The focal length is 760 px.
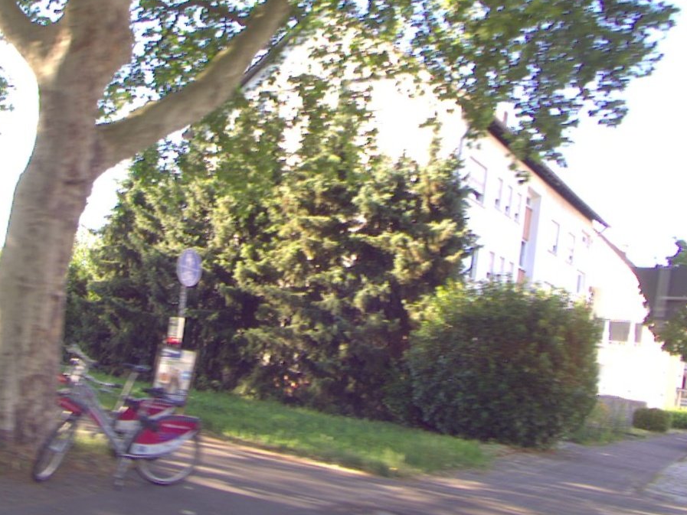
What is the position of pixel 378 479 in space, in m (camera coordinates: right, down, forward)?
(0.47, 2.83, 9.99)

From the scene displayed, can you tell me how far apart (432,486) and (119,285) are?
17.9 metres

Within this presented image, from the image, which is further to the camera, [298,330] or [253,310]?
[253,310]

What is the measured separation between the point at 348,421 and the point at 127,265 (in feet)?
41.2

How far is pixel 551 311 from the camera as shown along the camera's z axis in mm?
18248

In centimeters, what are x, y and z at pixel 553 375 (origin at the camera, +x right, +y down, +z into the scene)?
(462, 256, 1760)

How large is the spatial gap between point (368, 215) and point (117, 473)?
51.8 ft

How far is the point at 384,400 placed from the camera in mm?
20655

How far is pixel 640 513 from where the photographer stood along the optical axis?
35.6ft

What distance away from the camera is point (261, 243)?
24397 millimetres

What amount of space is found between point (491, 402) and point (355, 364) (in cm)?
482

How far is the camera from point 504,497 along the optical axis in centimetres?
1029

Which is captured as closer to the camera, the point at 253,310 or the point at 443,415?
the point at 443,415

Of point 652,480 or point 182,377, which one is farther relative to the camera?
point 652,480

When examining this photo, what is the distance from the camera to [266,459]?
9.98 m

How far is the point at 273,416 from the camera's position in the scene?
1710 cm

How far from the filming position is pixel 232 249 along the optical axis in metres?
24.5

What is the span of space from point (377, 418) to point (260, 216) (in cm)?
721

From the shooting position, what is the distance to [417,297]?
21337 millimetres

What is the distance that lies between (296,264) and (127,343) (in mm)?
6946

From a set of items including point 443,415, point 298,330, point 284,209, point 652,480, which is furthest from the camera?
point 284,209

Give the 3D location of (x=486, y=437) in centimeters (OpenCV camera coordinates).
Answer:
(339, 415, 1849)

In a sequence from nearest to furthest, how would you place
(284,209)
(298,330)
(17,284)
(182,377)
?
(17,284)
(182,377)
(298,330)
(284,209)
